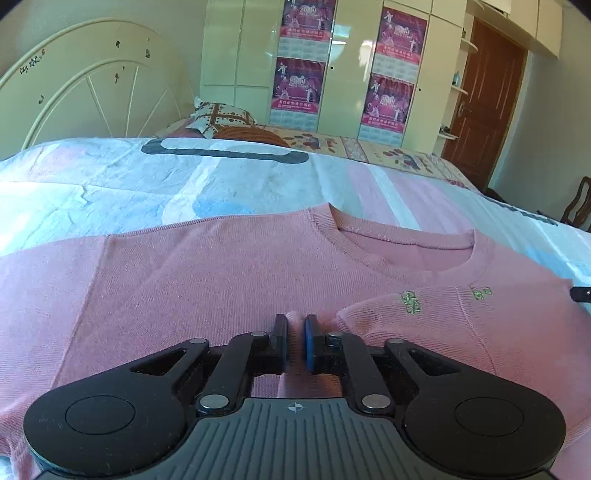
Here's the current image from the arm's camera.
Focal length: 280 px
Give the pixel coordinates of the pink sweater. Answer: (222,281)
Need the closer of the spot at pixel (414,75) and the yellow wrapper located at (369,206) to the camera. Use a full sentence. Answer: There isn't a yellow wrapper in this view.
